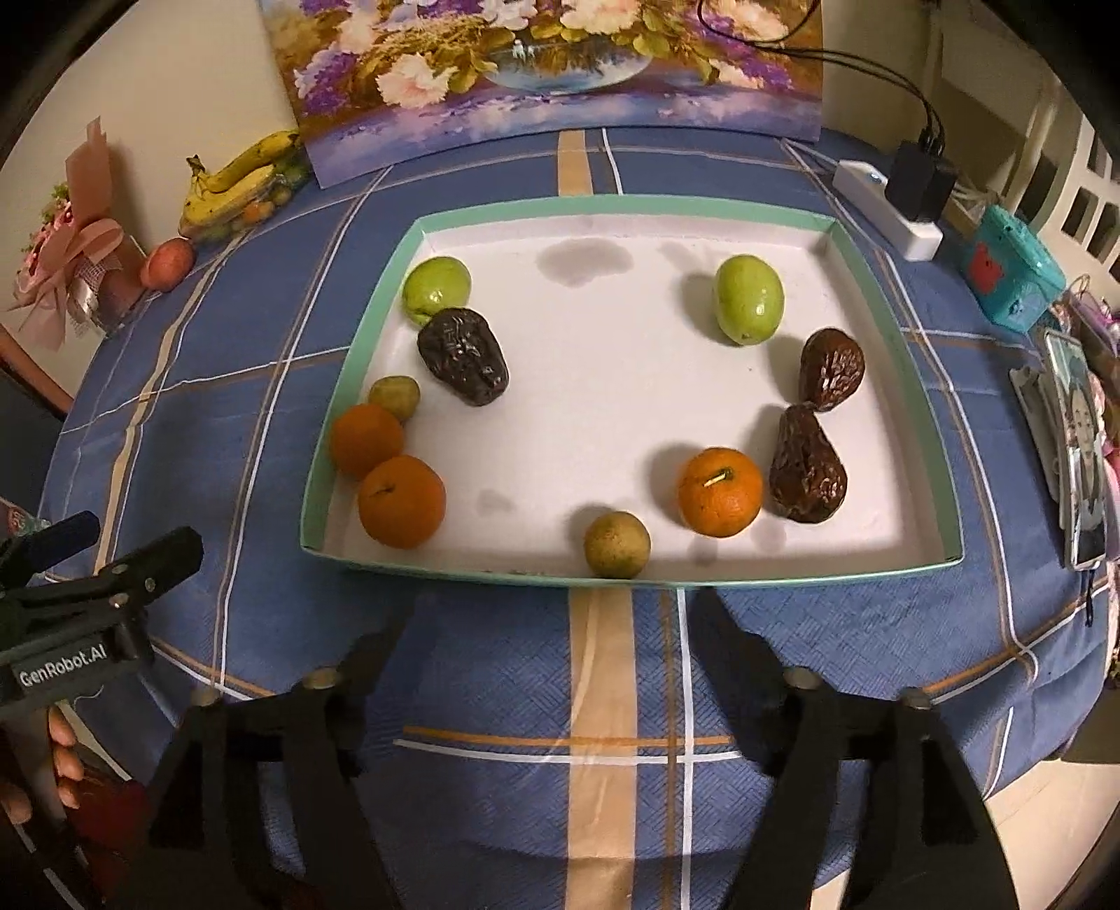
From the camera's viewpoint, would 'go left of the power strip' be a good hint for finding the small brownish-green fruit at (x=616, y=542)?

yes

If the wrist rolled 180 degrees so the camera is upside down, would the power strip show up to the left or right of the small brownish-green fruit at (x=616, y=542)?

left

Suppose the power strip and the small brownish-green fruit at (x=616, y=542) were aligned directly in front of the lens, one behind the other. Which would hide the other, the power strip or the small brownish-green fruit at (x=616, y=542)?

the small brownish-green fruit

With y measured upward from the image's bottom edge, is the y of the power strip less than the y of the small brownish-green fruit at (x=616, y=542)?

no

